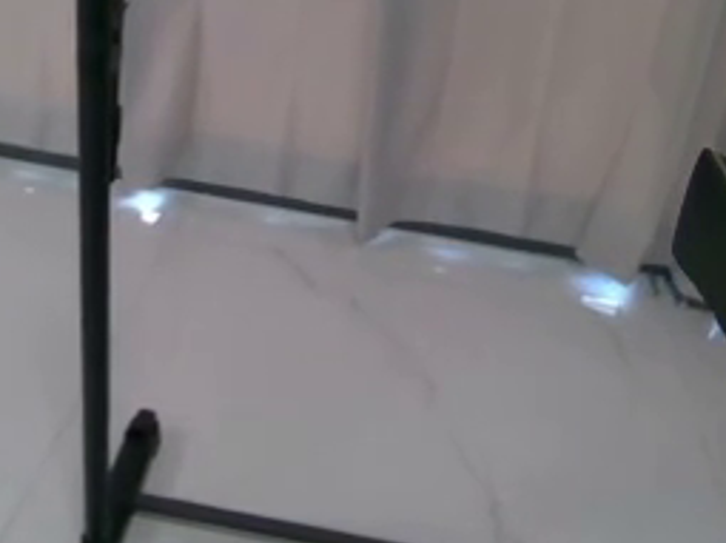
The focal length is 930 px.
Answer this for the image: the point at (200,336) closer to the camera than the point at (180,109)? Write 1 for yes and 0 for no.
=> 1
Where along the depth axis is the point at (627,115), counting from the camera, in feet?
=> 4.9 ft
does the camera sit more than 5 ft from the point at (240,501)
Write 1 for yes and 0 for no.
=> 0
